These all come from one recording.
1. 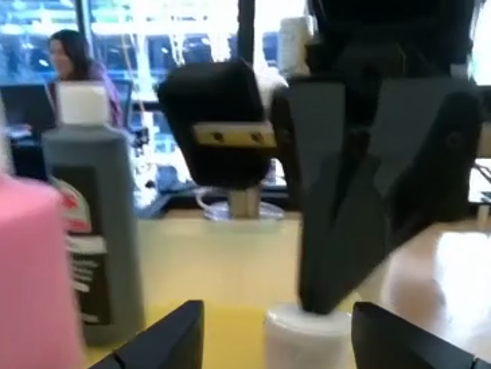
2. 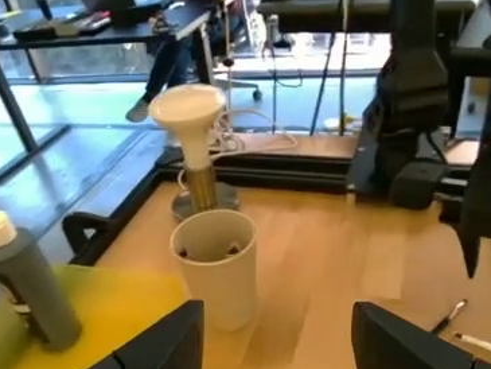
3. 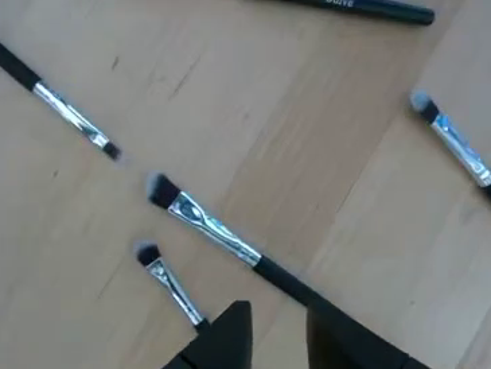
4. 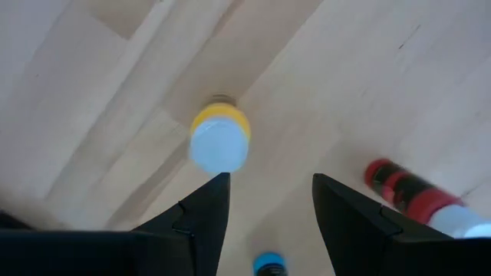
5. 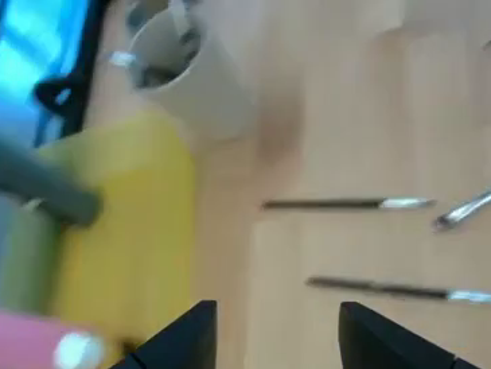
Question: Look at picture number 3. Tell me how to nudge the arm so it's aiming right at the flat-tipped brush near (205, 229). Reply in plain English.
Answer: Needs 2.3 cm to the left and 0.2 cm up to point at the flat-tipped brush near (205, 229).

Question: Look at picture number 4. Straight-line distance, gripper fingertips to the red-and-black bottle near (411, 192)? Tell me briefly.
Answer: My estimate: 13.5 cm.

